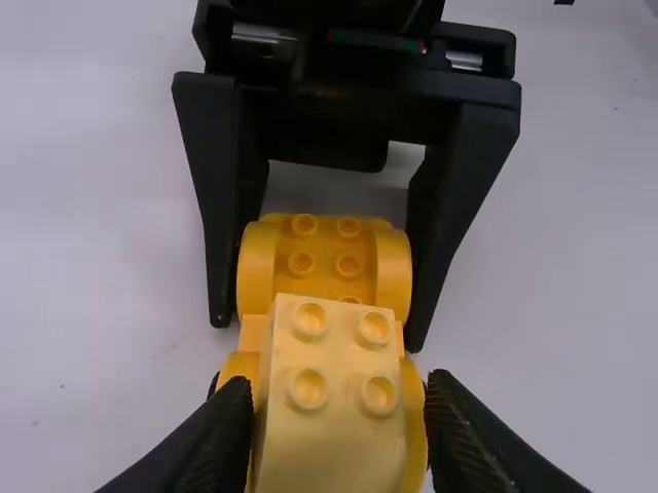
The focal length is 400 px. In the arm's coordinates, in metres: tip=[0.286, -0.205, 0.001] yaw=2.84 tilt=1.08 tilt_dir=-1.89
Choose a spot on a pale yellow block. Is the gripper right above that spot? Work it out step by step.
Pale yellow block: at (327, 432)
Where the gripper would land: (339, 395)
Error right in the image ≈ -0.003 m
Error up in the image ≈ -0.009 m
Image right, in the arm's axes = (cos(yaw), sin(yaw)) = (cos(2.84), sin(2.84)) = (-0.955, 0.297)
Image up, in the arm's axes = (-sin(yaw), cos(yaw)) = (-0.297, -0.955)
Move = error right × image right + error up × image up = -0.003 × (-0.955, 0.297) + (-0.009) × (-0.297, -0.955) = (0.006, 0.008) m
New position = tip + move = (0.286, -0.205) + (0.006, 0.008) = (0.292, -0.197) m
Distance to move = √(0.006² + 0.008²) = 0.010 m
Lined up (within 0.02 m)? 0.010 < 0.02, so yes
